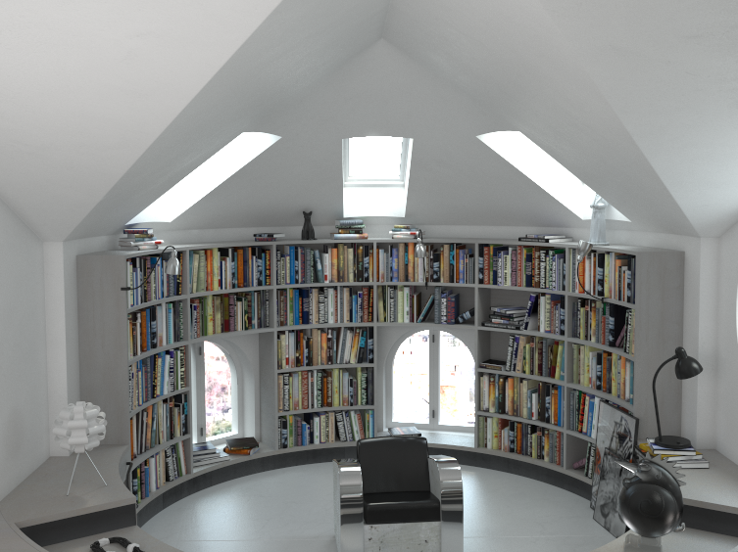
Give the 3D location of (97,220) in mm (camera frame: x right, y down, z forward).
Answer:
(-1850, -378, 5904)

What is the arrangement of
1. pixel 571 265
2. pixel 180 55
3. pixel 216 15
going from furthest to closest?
pixel 571 265
pixel 180 55
pixel 216 15

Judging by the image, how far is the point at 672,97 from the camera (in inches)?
161

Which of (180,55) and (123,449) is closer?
(180,55)

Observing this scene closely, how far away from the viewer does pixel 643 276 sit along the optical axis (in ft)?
20.4

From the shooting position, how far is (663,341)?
628 centimetres

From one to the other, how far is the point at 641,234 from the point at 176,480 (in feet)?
13.8

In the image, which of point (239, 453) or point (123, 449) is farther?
point (239, 453)

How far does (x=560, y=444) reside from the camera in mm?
7377

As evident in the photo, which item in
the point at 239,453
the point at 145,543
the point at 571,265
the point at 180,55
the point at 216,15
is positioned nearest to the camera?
the point at 216,15

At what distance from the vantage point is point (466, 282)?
7.80 metres

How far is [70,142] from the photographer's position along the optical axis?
14.6ft

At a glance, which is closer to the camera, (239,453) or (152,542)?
(152,542)

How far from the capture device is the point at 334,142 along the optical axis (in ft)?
22.9

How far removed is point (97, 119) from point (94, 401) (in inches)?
106

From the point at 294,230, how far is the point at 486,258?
1.81 meters

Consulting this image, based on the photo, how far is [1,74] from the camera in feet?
12.5

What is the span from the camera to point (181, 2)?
3323 millimetres

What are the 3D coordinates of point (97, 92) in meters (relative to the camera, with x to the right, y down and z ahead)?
(-1.25, -0.85, 3.97)

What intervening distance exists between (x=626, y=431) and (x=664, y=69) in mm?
3315

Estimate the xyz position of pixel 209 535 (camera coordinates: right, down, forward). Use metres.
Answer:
(-1.16, 1.89, 6.37)

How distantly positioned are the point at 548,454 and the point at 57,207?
14.9 ft

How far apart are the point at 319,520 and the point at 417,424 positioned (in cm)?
208
